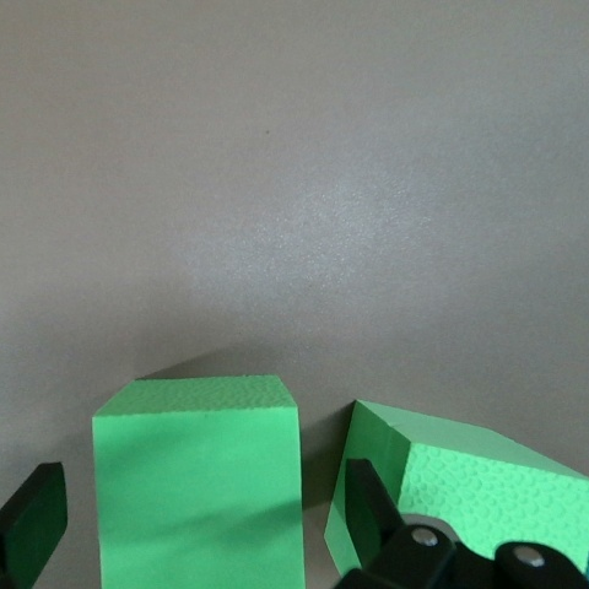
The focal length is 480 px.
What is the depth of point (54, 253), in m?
0.196
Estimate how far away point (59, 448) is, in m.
0.195
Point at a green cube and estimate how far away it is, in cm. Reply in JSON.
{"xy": [198, 454], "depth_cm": 13.3}
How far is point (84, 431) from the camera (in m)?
0.195
